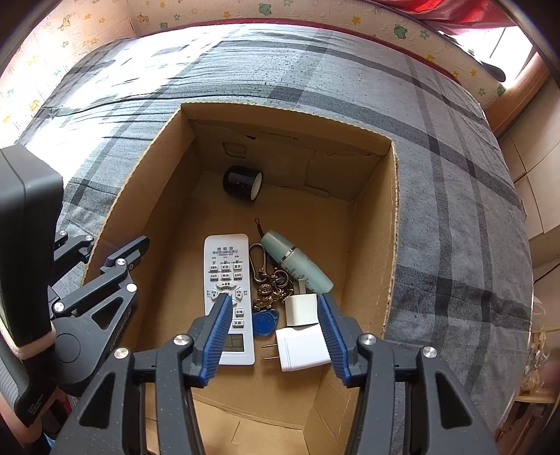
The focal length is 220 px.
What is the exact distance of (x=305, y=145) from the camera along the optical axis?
0.645 ft

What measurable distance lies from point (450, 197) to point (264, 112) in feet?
1.067

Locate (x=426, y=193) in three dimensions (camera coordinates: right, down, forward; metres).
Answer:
(0.234, -0.078, 0.271)

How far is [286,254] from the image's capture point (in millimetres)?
211

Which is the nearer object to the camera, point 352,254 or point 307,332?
point 307,332

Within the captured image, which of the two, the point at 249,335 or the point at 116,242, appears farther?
the point at 249,335

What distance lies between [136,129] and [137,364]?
0.433 metres

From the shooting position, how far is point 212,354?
0.075m

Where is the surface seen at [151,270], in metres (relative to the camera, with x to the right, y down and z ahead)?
(-0.139, 0.031, 0.211)

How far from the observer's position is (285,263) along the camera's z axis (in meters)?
0.213

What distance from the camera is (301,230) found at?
0.812 feet

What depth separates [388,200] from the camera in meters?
0.151

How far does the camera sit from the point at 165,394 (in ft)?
0.151

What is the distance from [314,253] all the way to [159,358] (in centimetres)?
19.9

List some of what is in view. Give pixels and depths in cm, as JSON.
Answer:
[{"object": "white plug adapter", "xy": [303, 345], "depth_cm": 17.9}, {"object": "black cylinder", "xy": [242, 182], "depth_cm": 23.3}, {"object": "open cardboard box", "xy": [287, 112], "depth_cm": 16.7}, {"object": "green bottle", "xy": [298, 266], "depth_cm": 20.9}, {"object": "white cube charger", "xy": [301, 310], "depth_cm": 19.0}, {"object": "bedspread", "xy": [455, 210], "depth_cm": 26.3}]

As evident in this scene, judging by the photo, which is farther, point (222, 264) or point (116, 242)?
point (222, 264)

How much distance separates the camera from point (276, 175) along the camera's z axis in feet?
0.825

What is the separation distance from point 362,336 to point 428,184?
12.60 inches
